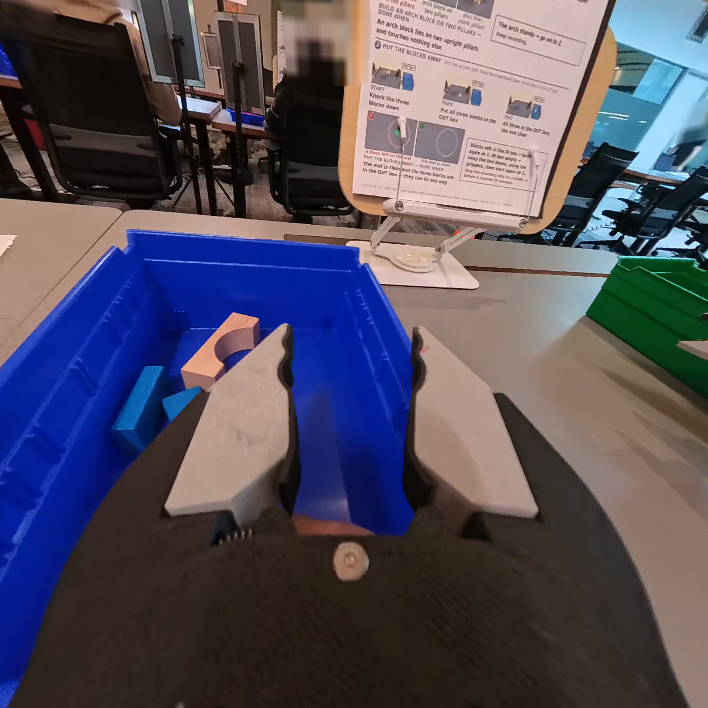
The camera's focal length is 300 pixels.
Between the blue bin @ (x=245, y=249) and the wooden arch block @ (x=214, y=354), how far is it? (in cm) About 10.8 cm
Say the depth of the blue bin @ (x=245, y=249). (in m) About 0.289 m
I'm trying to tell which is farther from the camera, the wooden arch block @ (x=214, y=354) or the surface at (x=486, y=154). The surface at (x=486, y=154)
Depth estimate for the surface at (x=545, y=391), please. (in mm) About 350 mm
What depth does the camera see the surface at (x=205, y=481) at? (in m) About 0.066 m
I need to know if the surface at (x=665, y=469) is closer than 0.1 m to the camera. No
